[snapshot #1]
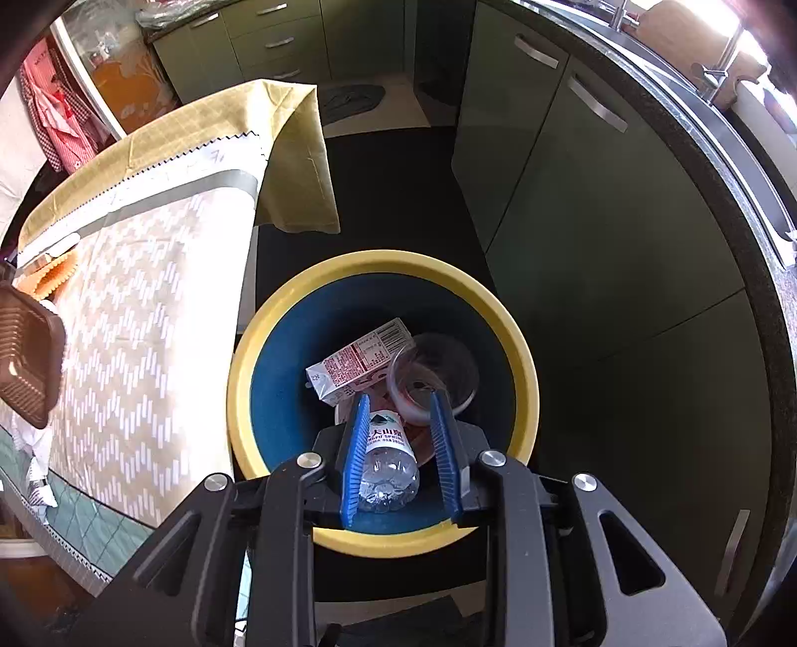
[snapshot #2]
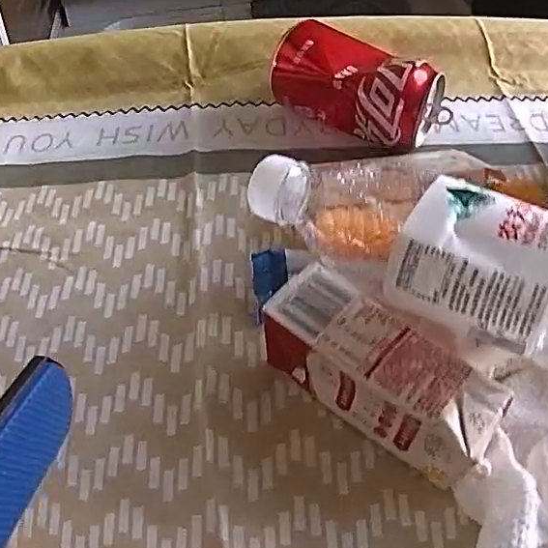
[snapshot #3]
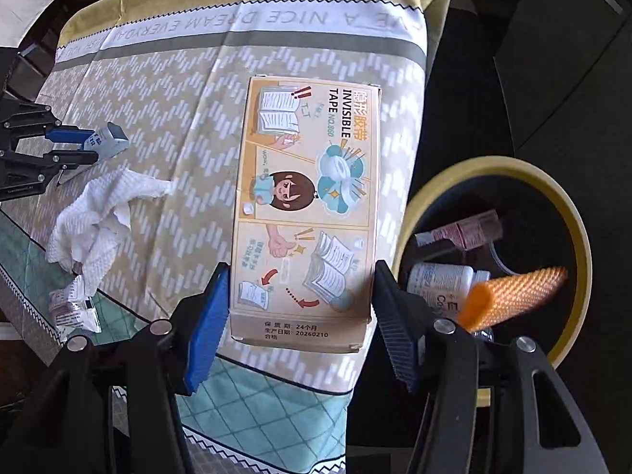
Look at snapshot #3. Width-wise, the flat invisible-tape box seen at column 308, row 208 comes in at 5.8 centimetres.
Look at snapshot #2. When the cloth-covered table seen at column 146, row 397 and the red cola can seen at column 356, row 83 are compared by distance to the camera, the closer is the cloth-covered table.
